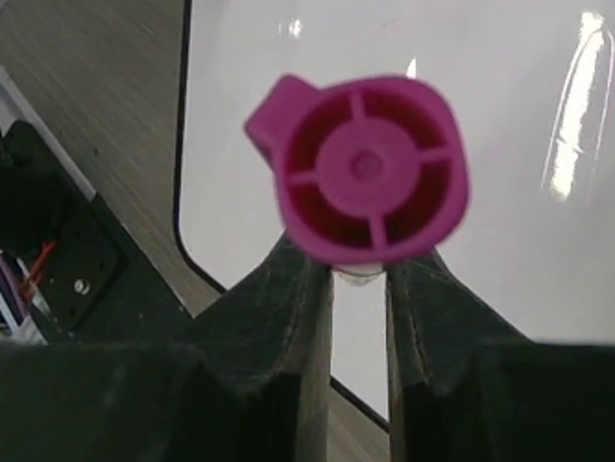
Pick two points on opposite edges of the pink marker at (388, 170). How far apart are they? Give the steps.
Physical size ≈ 1.8 cm
Edges: (274, 170), (466, 170)
Size in pixels = 466 - 274 = 192 px
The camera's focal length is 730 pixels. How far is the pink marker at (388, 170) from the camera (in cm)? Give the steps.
Distance from the camera = focal length * physical size / size in pixels = 730 * 1.8 / 192 = 6.8 cm
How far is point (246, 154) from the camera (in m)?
0.382
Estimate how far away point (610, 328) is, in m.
0.253
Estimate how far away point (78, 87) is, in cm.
59.1
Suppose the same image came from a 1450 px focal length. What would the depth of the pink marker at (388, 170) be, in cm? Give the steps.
Distance from the camera = focal length * physical size / size in pixels = 1450 * 1.8 / 192 = 13.6 cm
